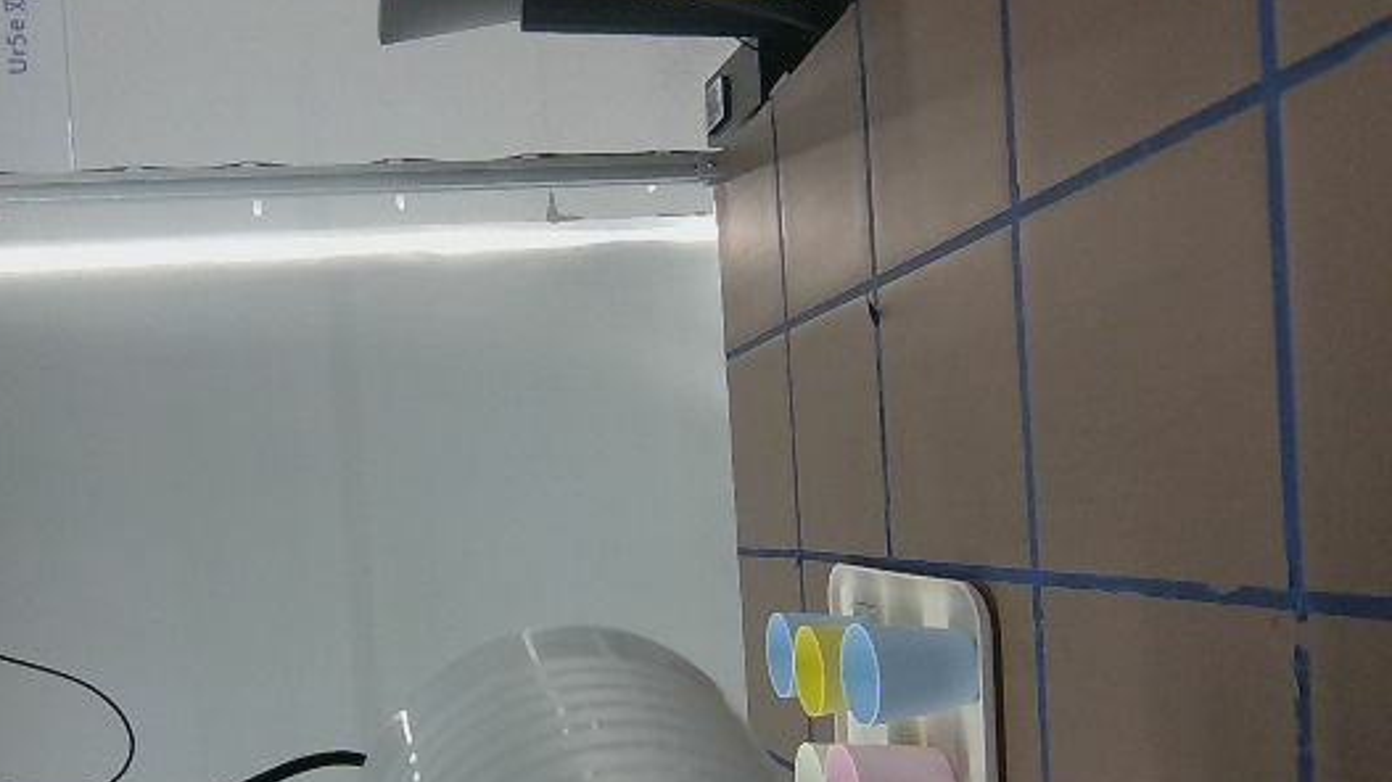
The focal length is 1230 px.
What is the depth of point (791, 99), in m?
1.22
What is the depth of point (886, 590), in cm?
105.5
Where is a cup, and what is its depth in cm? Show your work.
Position in the image: (902, 672)
Endpoints: (841, 675), (978, 675)
Size in the image = 978 - 841 = 137 px
Actual size ≈ 10.2 cm
Depth = focal length * actual size / size in the image = 1230 * 10.2 / 137 = 91.6 cm
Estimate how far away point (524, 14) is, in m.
1.18
